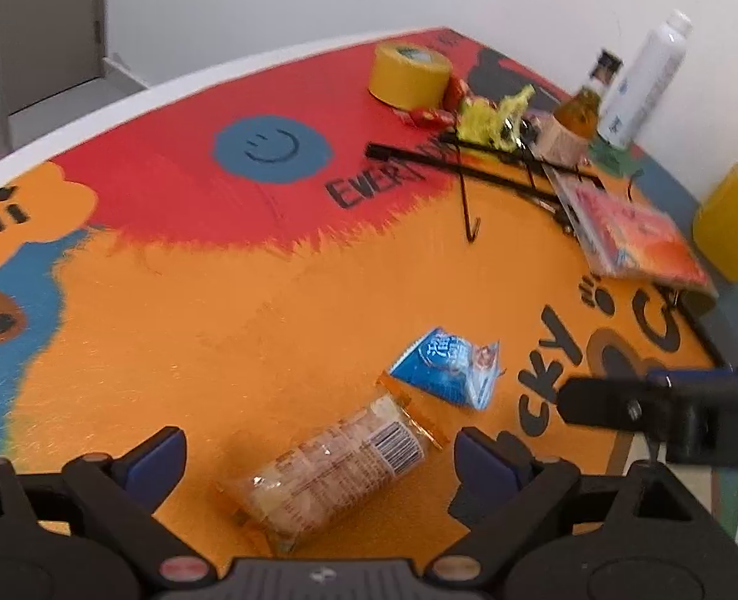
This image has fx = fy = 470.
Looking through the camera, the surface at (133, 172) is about 29.6 cm away.
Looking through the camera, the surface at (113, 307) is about 23.0 cm away.
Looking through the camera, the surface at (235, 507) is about 19.0 cm away.
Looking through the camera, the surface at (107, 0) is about 130.4 cm away.
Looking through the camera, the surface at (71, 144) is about 29.8 cm away.
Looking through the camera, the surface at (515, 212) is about 38.8 cm away.
